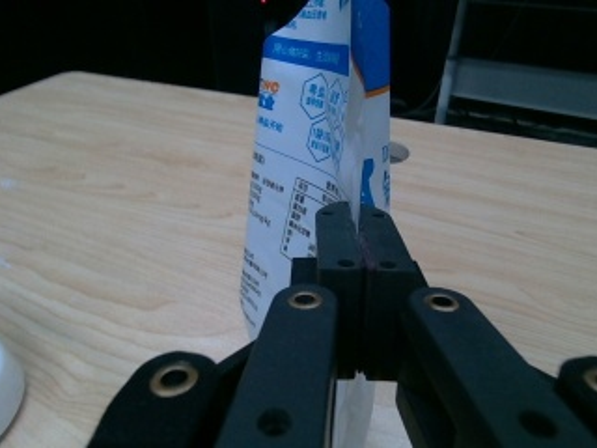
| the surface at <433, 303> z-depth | 7.2 centimeters |
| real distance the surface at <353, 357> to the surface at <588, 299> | 24.0 centimeters |
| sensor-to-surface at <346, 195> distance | 12.0 centimeters |
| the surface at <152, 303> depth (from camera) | 26.7 centimeters |
